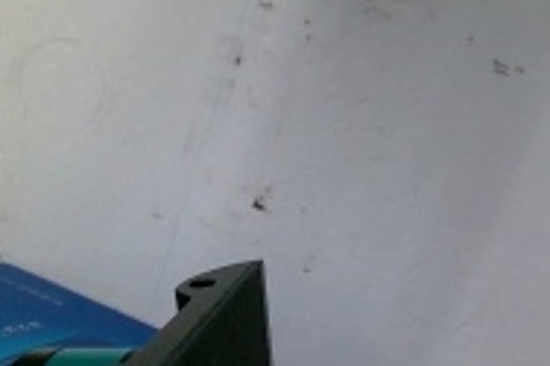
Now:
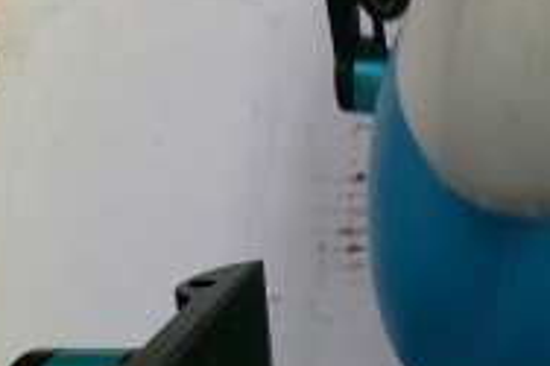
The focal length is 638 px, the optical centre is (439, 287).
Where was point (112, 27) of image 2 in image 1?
out of view
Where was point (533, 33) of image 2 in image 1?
moved
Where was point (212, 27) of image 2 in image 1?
out of view
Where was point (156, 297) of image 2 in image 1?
out of view
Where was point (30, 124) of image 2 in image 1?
out of view
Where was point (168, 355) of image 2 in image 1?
on the gripper
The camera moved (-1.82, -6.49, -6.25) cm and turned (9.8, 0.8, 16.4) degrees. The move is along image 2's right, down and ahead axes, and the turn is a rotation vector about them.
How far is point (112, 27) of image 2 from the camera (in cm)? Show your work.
Match in image 1: out of view, so can't triangulate
Depth ≈ 42.5 cm
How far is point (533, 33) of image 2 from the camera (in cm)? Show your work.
Match in image 1: it moved, so can't triangulate
Depth ≈ 7.3 cm
